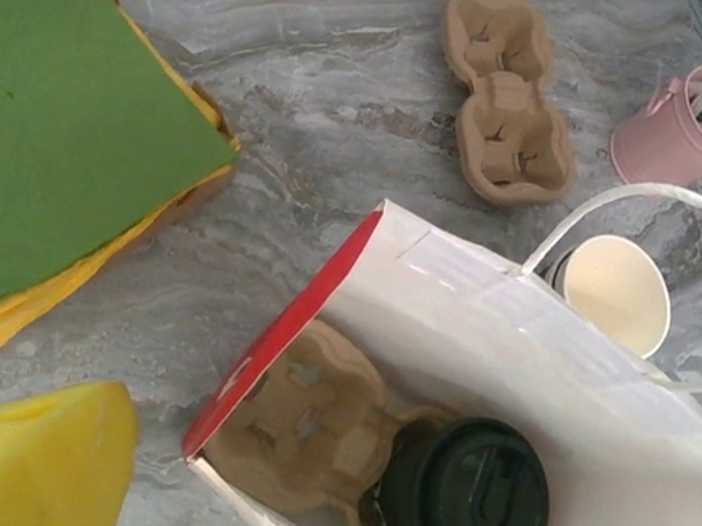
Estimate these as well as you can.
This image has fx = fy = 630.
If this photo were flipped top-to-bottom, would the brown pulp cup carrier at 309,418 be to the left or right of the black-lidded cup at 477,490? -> left
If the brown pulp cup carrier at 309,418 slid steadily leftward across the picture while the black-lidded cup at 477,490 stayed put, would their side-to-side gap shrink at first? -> no
